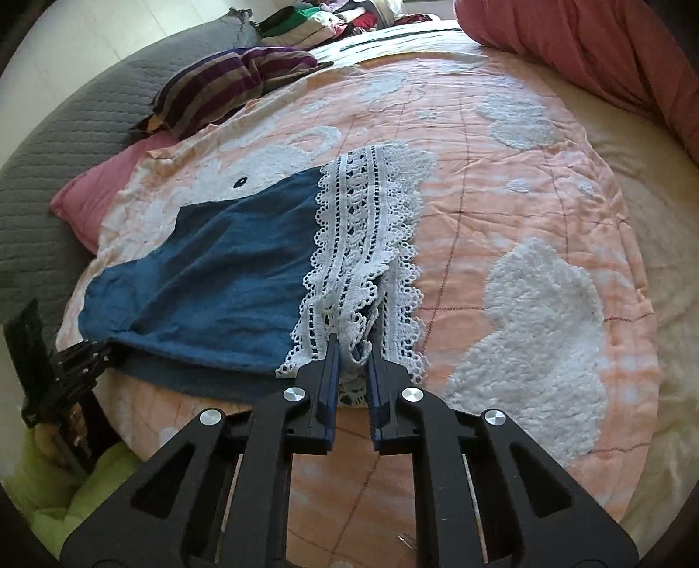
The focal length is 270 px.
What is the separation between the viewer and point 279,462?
51mm

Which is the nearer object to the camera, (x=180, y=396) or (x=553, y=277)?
(x=553, y=277)

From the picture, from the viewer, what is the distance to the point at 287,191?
0.234 metres

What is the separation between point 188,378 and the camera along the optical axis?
6.69 inches

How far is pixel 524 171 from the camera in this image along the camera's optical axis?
178 mm

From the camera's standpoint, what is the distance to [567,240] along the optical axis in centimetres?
12.8

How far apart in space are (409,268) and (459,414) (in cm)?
10.1

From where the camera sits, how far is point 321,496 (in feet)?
0.337

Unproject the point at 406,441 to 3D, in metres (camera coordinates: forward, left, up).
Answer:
(0.064, -0.016, -0.045)

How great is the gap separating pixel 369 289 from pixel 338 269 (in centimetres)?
3.7

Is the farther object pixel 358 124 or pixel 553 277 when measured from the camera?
pixel 358 124

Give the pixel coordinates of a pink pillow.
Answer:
(96, 192)

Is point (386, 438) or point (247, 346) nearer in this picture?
point (386, 438)

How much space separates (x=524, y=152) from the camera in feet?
0.630

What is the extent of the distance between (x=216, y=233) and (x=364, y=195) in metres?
0.155

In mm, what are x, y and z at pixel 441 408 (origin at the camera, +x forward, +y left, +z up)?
(69, -27, -38)

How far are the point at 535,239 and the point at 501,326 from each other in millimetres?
66

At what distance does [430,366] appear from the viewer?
12.5cm
